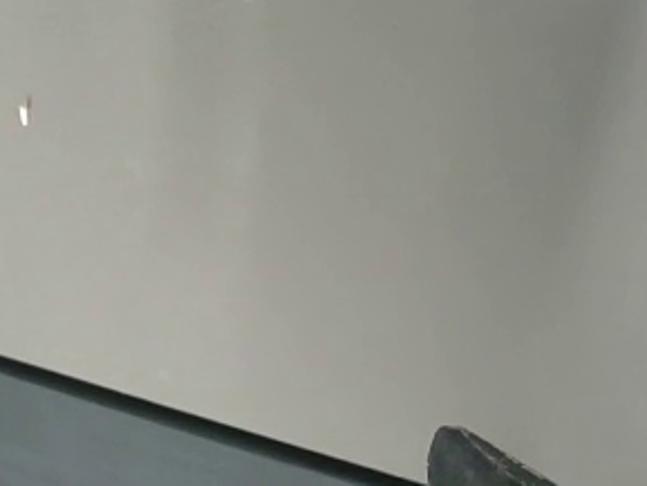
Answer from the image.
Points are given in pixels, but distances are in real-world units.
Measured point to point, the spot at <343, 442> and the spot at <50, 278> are 14.8 cm apart.
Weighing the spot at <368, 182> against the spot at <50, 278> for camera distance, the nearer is the spot at <368, 182>.
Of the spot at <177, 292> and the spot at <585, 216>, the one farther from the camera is the spot at <177, 292>.
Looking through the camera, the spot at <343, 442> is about 35.0 cm away.
